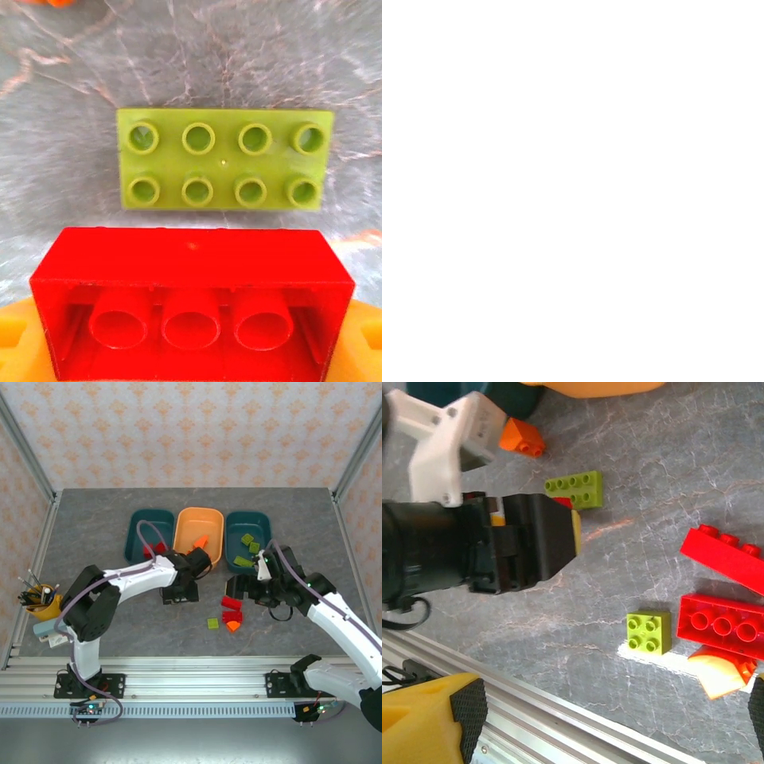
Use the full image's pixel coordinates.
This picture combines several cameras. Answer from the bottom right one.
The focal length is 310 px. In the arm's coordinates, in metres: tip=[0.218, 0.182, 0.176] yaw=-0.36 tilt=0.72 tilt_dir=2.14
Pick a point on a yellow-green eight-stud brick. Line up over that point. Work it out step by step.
Yellow-green eight-stud brick: pixel (574, 490)
Where the gripper would land: (738, 614)
Gap right in the picture ≈ -0.149 m
Gap up in the picture ≈ 0.102 m
Picture right, in the arm's axes = (cos(yaw), sin(yaw)) = (cos(-0.36), sin(-0.36)) = (0.936, -0.352)
Picture up, in the arm's axes = (-sin(yaw), cos(yaw)) = (0.352, 0.936)
Move = gap right * picture right + gap up * picture up = -0.149 * (0.936, -0.352) + 0.102 * (0.352, 0.936) = (-0.104, 0.148) m
New position = tip + move = (0.218, 0.182) + (-0.104, 0.148) = (0.114, 0.330) m
Distance to move = sqrt((-0.104)^2 + 0.148^2) = 0.181 m
Lined up to begin with (within 0.02 m)? 0.181 >= 0.02, so no
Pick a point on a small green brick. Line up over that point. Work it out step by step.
Small green brick: pixel (648, 632)
Where the gripper would land: (738, 614)
Gap right in the picture ≈ -0.067 m
Gap up in the picture ≈ -0.021 m
Picture right, in the arm's axes = (cos(yaw), sin(yaw)) = (cos(-0.36), sin(-0.36)) = (0.936, -0.352)
Picture up, in the arm's axes = (-sin(yaw), cos(yaw)) = (0.352, 0.936)
Move = gap right * picture right + gap up * picture up = -0.067 * (0.936, -0.352) + (-0.021) * (0.352, 0.936) = (-0.070, 0.004) m
New position = tip + move = (0.218, 0.182) + (-0.070, 0.004) = (0.148, 0.186) m
Distance to move = sqrt((-0.070)^2 + 0.004^2) = 0.070 m
Lined up to begin with (within 0.02 m)? 0.070 >= 0.02, so no
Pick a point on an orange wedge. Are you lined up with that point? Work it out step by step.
Orange wedge: pixel (718, 674)
Where the gripper would land: (738, 614)
Gap right in the picture ≈ -0.009 m
Gap up in the picture ≈ -0.040 m
Picture right, in the arm's axes = (cos(yaw), sin(yaw)) = (cos(-0.36), sin(-0.36)) = (0.936, -0.352)
Picture up, in the arm's axes = (-sin(yaw), cos(yaw)) = (0.352, 0.936)
Move = gap right * picture right + gap up * picture up = -0.009 * (0.936, -0.352) + (-0.040) * (0.352, 0.936) = (-0.023, -0.034) m
New position = tip + move = (0.218, 0.182) + (-0.023, -0.034) = (0.195, 0.148) m
Distance to move = sqrt((-0.023)^2 + (-0.034)^2) = 0.041 m
Lined up (within 0.02 m)? 0.041 >= 0.02, so no
